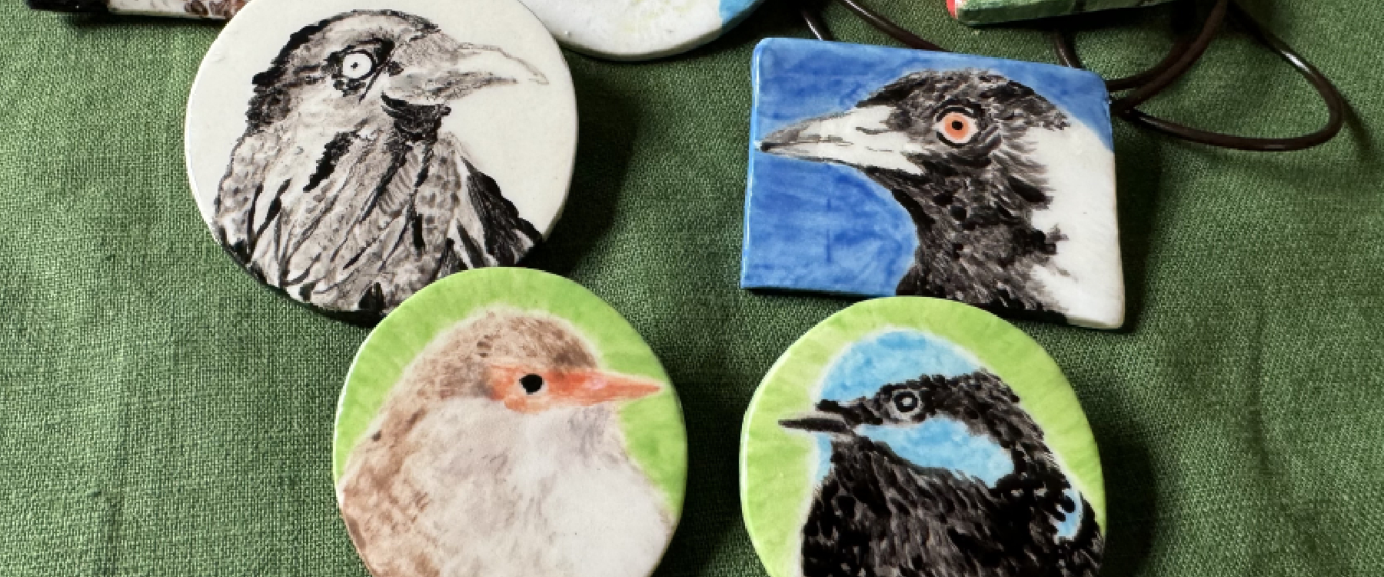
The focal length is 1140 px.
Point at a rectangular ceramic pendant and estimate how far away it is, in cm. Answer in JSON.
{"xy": [932, 180], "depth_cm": 13.6}
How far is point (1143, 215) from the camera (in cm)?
14.2
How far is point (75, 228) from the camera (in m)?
0.131
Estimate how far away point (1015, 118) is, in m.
0.139
